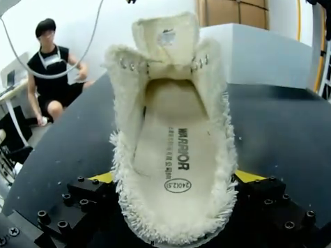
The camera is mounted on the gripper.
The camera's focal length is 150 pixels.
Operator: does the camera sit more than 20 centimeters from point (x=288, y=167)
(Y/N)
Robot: N.
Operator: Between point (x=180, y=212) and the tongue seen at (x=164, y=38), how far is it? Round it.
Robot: Around 17 centimeters.
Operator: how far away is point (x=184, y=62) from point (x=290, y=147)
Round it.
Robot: Around 17 centimeters.
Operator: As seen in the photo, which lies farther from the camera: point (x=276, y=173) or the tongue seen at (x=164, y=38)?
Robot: The tongue seen at (x=164, y=38).
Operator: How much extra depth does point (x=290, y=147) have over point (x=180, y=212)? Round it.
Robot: Around 5 centimeters.
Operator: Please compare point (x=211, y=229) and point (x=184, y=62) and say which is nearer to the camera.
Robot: Point (x=211, y=229).
